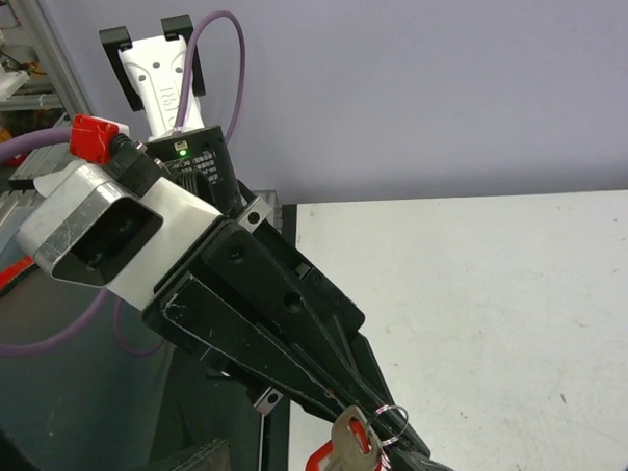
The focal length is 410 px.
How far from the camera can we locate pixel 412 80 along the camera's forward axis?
2.189 feet

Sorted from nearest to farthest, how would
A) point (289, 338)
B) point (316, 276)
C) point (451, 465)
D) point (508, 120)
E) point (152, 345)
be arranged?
point (289, 338), point (316, 276), point (451, 465), point (152, 345), point (508, 120)

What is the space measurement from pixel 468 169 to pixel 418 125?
6.13 inches

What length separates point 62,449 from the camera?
490 millimetres

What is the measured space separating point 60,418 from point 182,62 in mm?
465

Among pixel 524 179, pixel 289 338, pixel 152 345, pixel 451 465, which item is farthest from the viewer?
pixel 524 179

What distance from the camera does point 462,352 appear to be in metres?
0.540

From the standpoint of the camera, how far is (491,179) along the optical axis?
0.824m

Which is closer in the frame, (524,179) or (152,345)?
(152,345)

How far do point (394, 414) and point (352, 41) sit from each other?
58.7 cm

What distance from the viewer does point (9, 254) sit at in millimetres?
676

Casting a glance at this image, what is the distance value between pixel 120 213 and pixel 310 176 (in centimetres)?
67.1

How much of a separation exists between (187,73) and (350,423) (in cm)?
34.5

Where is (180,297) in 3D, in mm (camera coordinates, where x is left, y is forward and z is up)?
(55, 167, -25)

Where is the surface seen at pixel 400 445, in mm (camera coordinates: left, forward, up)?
(-32, 148, -76)

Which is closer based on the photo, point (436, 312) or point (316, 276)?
point (316, 276)

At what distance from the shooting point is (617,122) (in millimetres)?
736

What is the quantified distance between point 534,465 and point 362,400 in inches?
16.10

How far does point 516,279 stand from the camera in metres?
0.612

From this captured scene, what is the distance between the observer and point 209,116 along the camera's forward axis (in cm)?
70.4

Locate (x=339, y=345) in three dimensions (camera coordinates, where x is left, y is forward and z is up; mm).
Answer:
(-11, 184, -50)

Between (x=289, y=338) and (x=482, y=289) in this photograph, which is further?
(x=482, y=289)

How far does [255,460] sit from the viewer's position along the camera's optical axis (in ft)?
1.549
